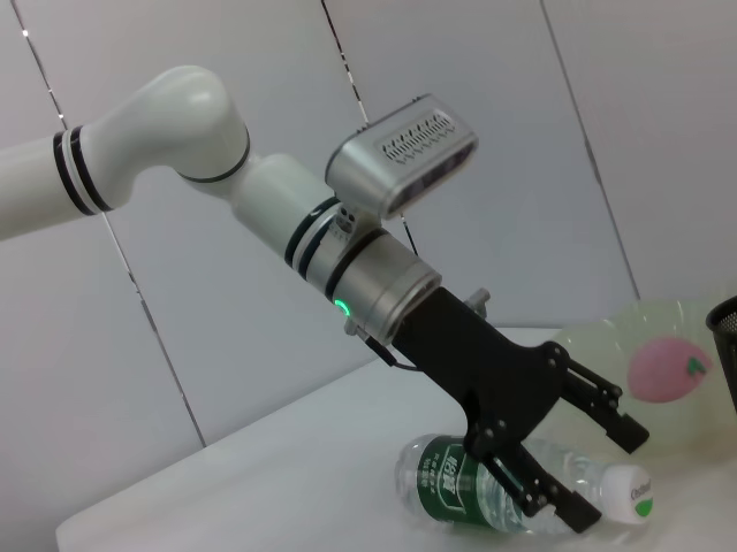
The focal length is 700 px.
The picture puts the surface at [624, 292] at a depth of 77.0 cm.
From the viewpoint of this photo, the pale green fruit plate near [599, 345] is 63.3 cm away.
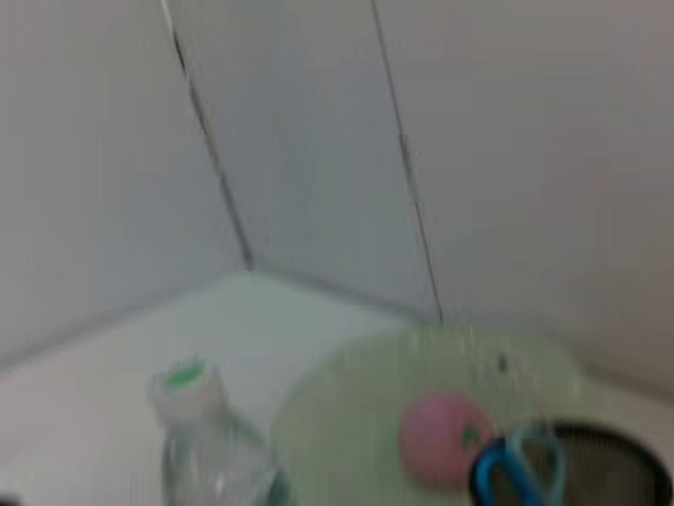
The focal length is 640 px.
The picture puts the pale green plate near [342, 422] at a depth of 49.7 cm.
From the viewpoint of this photo, the blurred bottle near [205, 449] is 28.6 cm away.
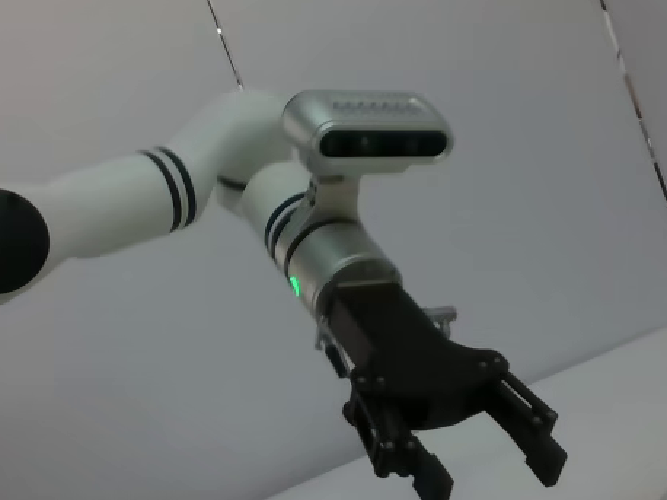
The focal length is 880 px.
The picture puts the surface at [73, 397] at a depth of 88.8 cm.
From the viewpoint of this photo, the surface at [136, 489] is 89.9 cm away.
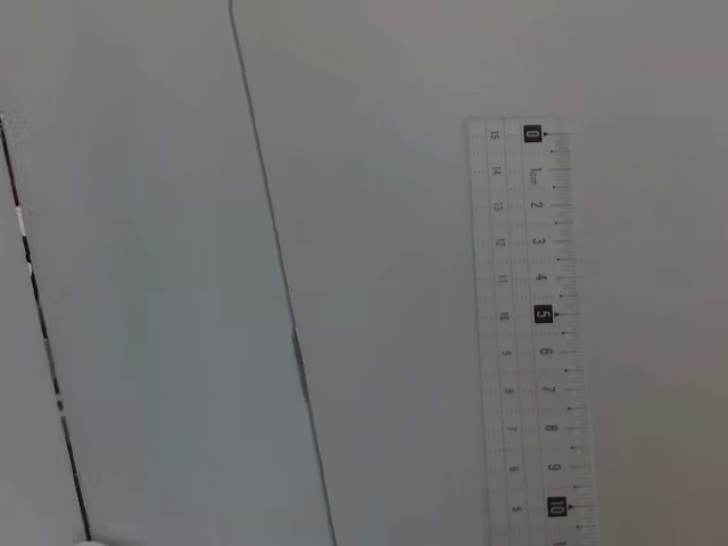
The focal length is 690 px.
The picture puts the surface at [185, 56] at a depth of 53.5 cm.
From the viewpoint of this photo, the surface at [72, 220] is 69.2 cm away.
